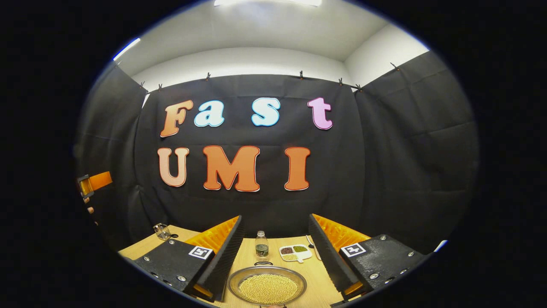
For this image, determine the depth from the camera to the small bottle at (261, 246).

About 44.0 centimeters

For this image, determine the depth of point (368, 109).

About 87.0 centimeters

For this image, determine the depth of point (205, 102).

About 80.0 centimeters

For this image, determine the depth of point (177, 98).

About 77.8 centimeters

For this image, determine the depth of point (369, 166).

About 83.2 centimeters

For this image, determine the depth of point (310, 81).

About 95.1 centimeters

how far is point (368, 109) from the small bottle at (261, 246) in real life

About 126.9 centimeters

